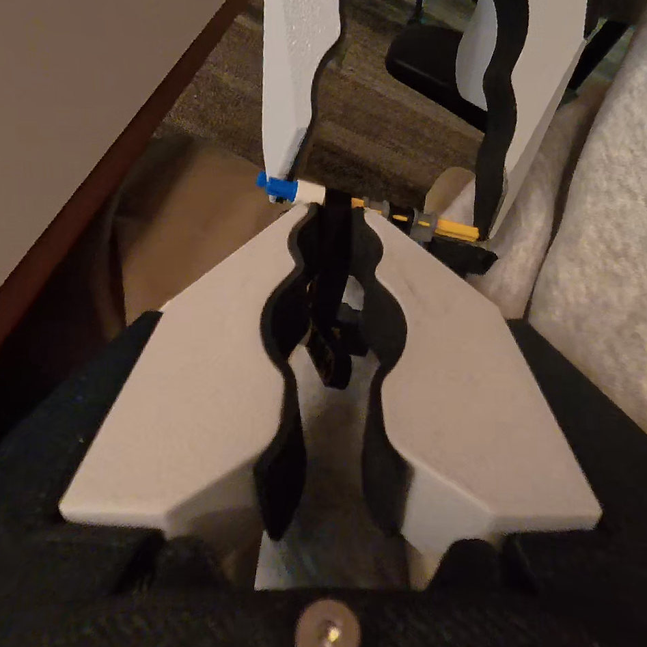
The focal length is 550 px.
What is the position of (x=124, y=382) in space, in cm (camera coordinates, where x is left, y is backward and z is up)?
(2.9, -8.3, -0.8)

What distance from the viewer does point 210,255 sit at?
261 mm

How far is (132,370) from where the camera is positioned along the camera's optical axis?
0.280 feet

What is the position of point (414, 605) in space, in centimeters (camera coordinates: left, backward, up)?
(-0.9, -5.6, -2.6)

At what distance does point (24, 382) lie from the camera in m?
0.206

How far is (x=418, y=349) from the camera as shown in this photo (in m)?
0.088

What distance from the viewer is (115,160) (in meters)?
0.223

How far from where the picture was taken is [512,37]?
15.1 cm

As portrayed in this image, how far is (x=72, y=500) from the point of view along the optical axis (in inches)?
2.72

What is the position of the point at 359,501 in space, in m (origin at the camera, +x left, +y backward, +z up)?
(-0.010, -0.152, -0.046)

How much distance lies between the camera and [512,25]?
0.496 ft

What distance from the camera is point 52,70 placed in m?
0.224
